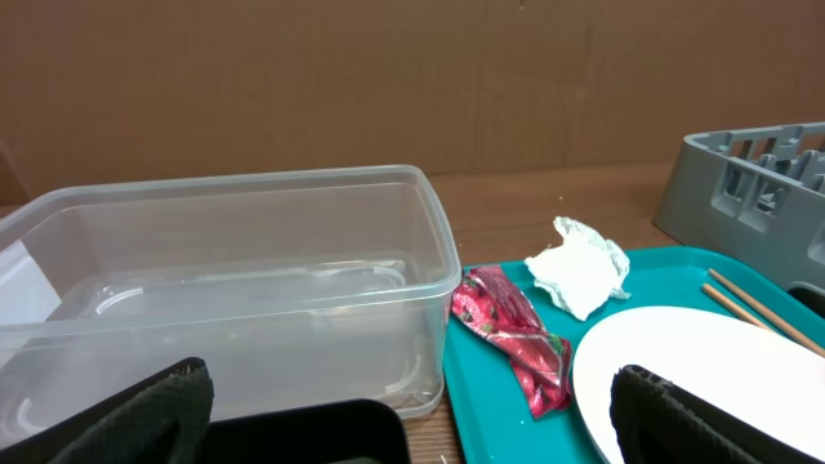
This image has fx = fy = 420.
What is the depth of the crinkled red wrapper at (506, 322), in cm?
31.8
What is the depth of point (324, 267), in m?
0.41
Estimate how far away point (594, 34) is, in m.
0.55
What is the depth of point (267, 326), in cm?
21.9
